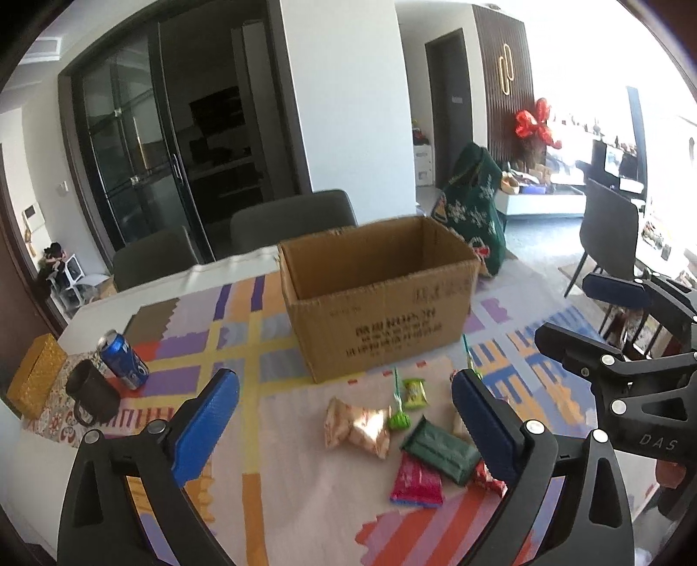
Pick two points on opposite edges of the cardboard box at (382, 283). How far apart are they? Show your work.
Physical size ≈ 19.8 cm
Edge pixels: (367, 225), (402, 358)
Size in pixels = √((402 − 367)² + (358 − 225)²) = 138 px
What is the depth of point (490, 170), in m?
0.404
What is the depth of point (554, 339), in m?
0.100
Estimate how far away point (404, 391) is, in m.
0.327
